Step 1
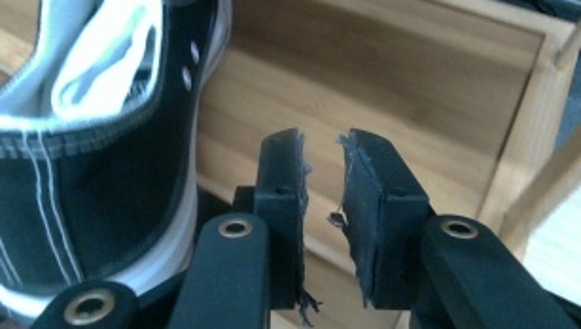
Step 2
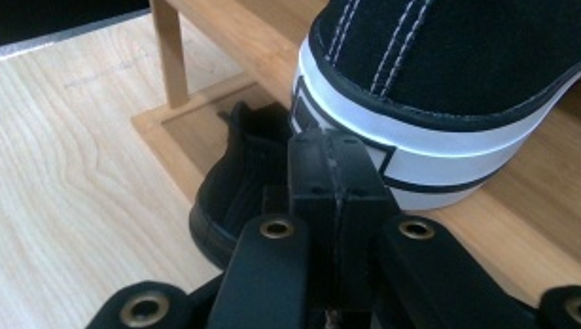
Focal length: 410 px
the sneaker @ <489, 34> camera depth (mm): 110
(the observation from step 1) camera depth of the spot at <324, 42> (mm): 253
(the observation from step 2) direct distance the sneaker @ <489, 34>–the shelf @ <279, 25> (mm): 91
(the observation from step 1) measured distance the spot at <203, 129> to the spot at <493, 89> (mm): 159
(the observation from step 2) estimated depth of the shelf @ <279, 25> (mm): 175
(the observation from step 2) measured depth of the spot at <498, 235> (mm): 117
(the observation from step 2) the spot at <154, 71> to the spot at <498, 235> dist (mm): 399
